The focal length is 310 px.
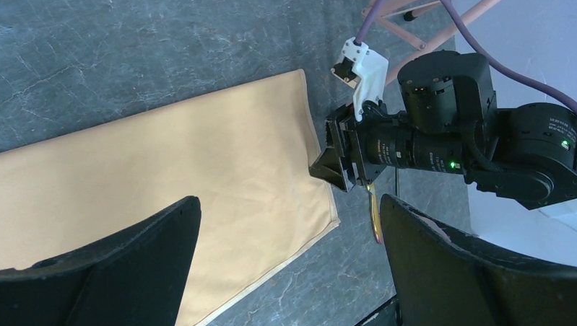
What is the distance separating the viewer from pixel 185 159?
1.118ft

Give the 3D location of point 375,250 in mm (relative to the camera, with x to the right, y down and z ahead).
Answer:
(154, 155, 551)

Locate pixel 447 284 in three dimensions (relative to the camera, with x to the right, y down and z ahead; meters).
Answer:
(0.043, 0.033, 0.083)

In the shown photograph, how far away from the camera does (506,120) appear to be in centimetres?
27.7

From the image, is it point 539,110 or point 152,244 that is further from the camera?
point 539,110

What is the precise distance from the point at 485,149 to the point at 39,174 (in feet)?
1.242

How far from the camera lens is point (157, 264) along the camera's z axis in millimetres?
100

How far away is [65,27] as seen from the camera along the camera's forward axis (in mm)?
275

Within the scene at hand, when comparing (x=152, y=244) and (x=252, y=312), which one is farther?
(x=252, y=312)

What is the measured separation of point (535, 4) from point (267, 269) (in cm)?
78.3

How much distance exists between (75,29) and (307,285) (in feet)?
1.337

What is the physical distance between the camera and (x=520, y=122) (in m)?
0.264

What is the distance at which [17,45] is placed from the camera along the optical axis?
0.839ft

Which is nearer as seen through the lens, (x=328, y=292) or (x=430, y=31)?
(x=328, y=292)

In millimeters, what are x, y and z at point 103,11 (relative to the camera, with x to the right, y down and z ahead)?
(-175, -144, 293)

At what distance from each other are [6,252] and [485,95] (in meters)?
0.410

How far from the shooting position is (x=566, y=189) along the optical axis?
241 millimetres

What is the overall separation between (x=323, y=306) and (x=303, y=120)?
0.281 meters

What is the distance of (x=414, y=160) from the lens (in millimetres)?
321

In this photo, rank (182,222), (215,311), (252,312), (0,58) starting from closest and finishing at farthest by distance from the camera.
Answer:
(182,222) < (0,58) < (215,311) < (252,312)

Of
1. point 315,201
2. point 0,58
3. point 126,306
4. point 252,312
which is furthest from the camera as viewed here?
point 315,201

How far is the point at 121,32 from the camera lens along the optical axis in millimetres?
303

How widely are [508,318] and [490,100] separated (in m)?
0.259
